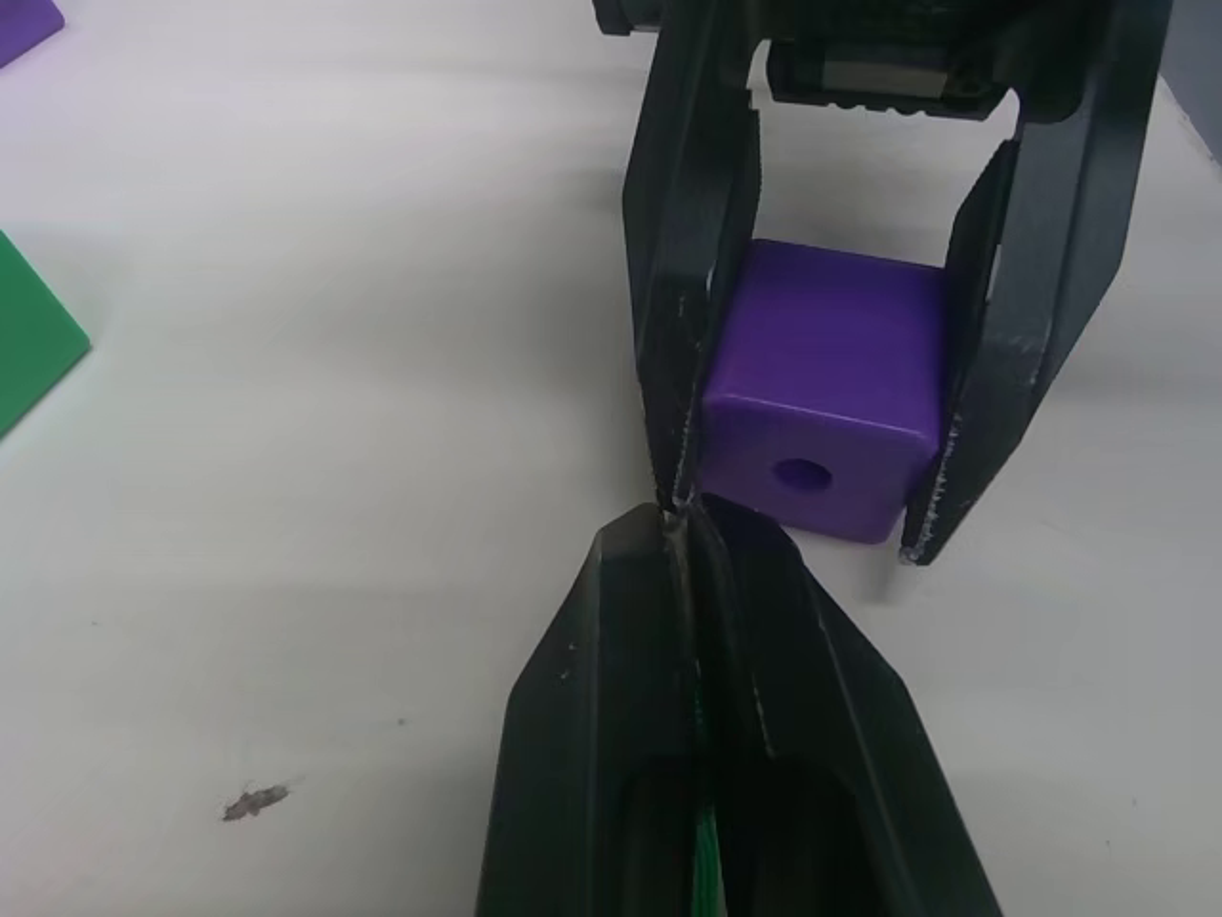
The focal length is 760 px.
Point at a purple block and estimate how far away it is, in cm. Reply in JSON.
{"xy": [835, 405], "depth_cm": 8.9}
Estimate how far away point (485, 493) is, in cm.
11.8
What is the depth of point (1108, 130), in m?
0.085
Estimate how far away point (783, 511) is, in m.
0.108
